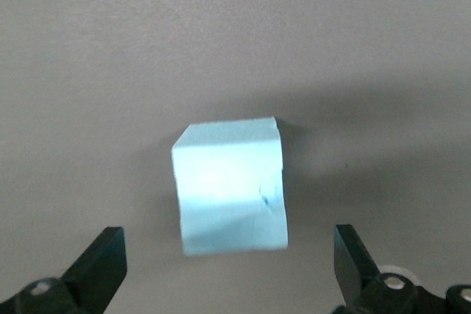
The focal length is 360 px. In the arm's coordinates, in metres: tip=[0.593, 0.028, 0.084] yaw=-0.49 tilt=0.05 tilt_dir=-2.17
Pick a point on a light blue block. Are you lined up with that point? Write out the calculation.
Light blue block: pixel (227, 162)
Going straight down, the gripper lands at: (234, 224)
Offset right in the picture ~ -0.003 m
Offset up in the picture ~ 0.033 m
Picture right, in the arm's axes = (cos(yaw), sin(yaw)) = (cos(-0.49), sin(-0.49)) = (0.882, -0.471)
Picture up, in the arm's axes = (-sin(yaw), cos(yaw)) = (0.471, 0.882)
Move = offset right * picture right + offset up * picture up = -0.003 * (0.882, -0.471) + 0.033 * (0.471, 0.882) = (0.013, 0.031) m
Goal = tip + move = (0.593, 0.028) + (0.013, 0.031) = (0.606, 0.059) m
Distance to move = sqrt(0.013**2 + 0.031**2) = 0.034 m
Lined up (within 0.02 m)? 0.034 >= 0.02, so no
